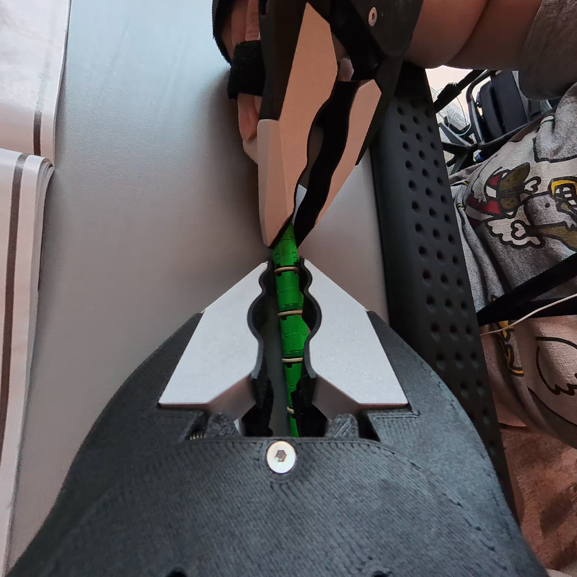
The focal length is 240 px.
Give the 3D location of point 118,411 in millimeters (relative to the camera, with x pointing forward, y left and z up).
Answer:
(62, 44, -32)

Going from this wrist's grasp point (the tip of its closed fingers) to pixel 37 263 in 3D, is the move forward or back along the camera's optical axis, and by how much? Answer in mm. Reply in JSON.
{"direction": "back", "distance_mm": 53}

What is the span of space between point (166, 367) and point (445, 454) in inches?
2.99

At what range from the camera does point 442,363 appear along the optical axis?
18.3 cm

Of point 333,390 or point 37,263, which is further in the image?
point 37,263

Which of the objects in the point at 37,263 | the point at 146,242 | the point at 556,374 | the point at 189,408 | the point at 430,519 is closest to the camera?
the point at 430,519

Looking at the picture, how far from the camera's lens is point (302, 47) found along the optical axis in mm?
99

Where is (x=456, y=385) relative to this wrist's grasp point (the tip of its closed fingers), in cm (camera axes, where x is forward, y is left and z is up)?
(3.2, -12.9, -8.8)

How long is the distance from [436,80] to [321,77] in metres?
2.428

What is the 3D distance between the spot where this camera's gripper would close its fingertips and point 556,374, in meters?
0.262

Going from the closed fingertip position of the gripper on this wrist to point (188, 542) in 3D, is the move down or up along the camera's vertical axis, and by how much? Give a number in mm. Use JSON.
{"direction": "down", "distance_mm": 56}

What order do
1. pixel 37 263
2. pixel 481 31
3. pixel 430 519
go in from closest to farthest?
pixel 430 519 < pixel 37 263 < pixel 481 31

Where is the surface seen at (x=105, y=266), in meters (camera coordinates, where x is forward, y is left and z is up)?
(0.113, 0.086, 0.010)

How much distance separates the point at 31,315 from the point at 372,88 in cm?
19.4

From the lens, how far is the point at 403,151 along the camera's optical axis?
22.5 centimetres

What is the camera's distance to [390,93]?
144 mm

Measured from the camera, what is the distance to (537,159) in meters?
0.234

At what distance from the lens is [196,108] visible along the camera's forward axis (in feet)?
0.510

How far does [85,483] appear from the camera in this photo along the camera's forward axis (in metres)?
0.050

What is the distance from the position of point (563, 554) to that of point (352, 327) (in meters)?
2.550

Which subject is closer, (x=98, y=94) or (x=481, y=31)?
(x=98, y=94)

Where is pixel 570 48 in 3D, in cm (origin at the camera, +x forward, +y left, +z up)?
(22.2, -25.9, 22.1)

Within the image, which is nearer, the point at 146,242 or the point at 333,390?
the point at 333,390

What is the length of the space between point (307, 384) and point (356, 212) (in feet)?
0.558

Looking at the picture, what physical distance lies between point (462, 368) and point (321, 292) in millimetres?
162

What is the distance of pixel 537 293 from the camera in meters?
0.203

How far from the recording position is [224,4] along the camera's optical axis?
0.128 meters
